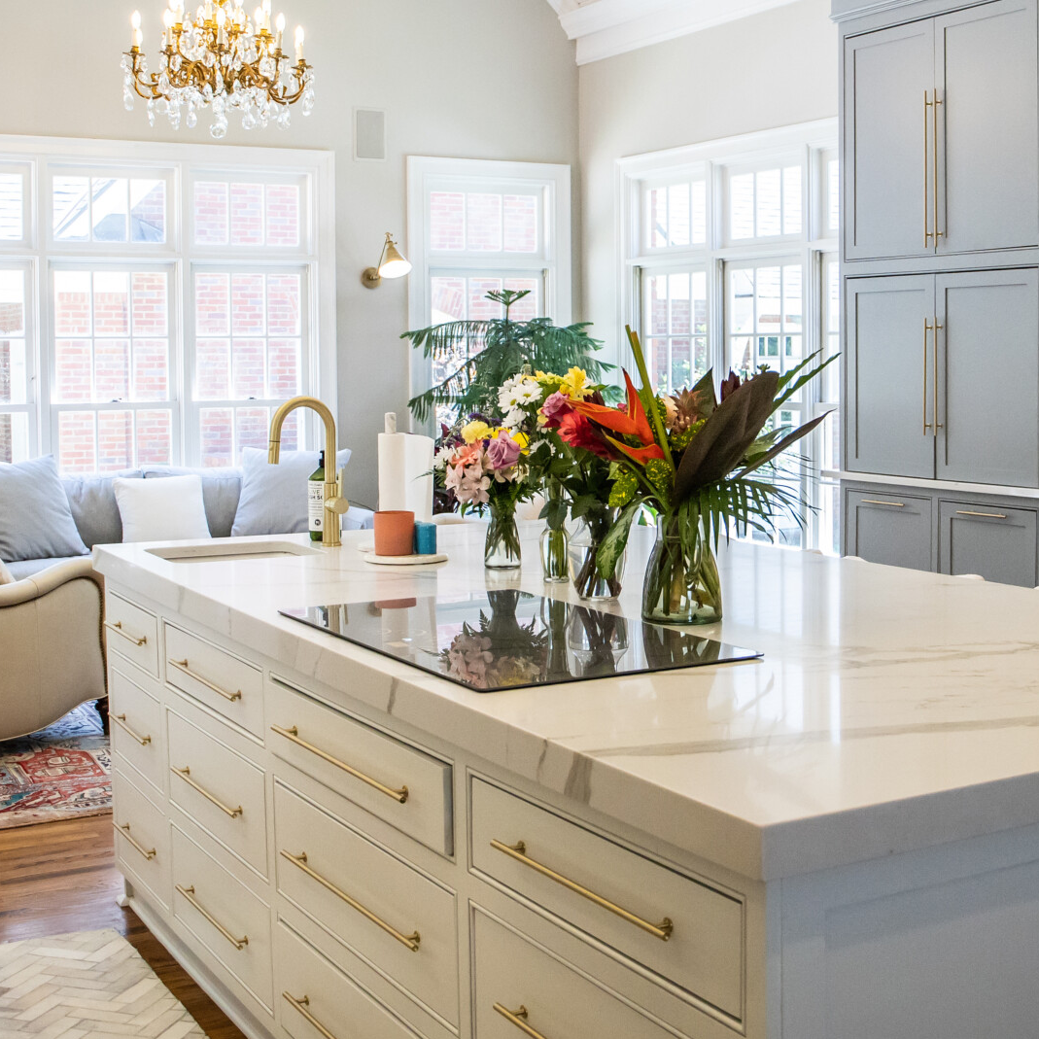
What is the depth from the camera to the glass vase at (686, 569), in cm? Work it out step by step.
Edge pixels: (671, 525), (671, 623)
Actual size parallel to the image plane ≈ 15.8 cm
Apparent size = 623 − 525 = 98 px
Focal length ≈ 1560 px
Depth = focal length × actual size ÷ apparent size = 1560 × 15.8 ÷ 98 = 251.5 cm
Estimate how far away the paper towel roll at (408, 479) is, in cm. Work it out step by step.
Edge pixels: (415, 433), (415, 517)
Actual size parallel to the image plane ≈ 18.6 cm
Apparent size = 517 − 433 = 84 px
Depth = focal length × actual size ÷ apparent size = 1560 × 18.6 ÷ 84 = 345.4 cm
